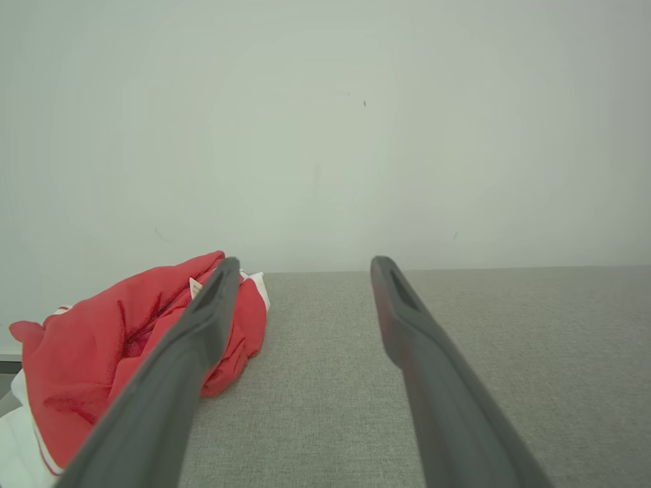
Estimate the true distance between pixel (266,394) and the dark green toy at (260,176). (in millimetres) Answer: not in this picture
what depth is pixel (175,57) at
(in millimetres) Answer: around 548 millimetres
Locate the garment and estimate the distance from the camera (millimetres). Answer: (91,352), 226 millimetres
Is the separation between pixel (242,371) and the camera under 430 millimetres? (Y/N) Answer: Y
